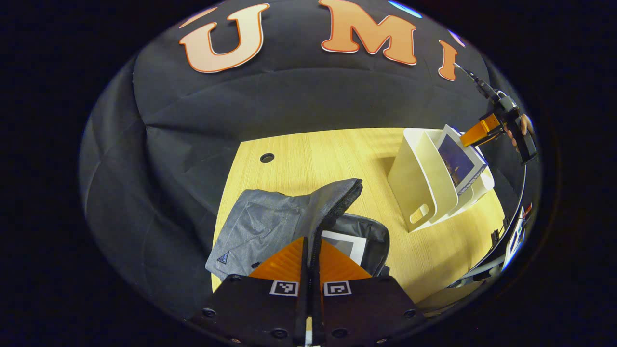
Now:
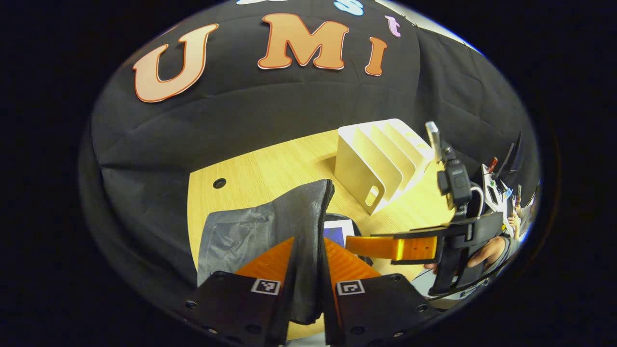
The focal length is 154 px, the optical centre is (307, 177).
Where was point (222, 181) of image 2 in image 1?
[270, 156]
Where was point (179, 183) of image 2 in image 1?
[228, 150]
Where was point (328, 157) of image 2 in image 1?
[386, 156]
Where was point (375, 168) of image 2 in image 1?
[432, 185]
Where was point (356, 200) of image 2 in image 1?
[401, 212]
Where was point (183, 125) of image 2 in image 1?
[239, 96]
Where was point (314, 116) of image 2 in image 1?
[381, 109]
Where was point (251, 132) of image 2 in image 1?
[311, 113]
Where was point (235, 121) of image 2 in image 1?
[296, 99]
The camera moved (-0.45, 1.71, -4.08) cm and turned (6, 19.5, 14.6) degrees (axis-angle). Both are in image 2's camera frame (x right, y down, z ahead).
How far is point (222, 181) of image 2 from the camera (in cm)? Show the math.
Same point in image 1: (270, 156)
Lens distortion: too large to triangulate
Depth by eye ≈ 54.0 cm
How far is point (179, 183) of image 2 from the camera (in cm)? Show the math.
Same point in image 1: (228, 150)
Lens distortion: too large to triangulate
Depth by eye ≈ 55.4 cm
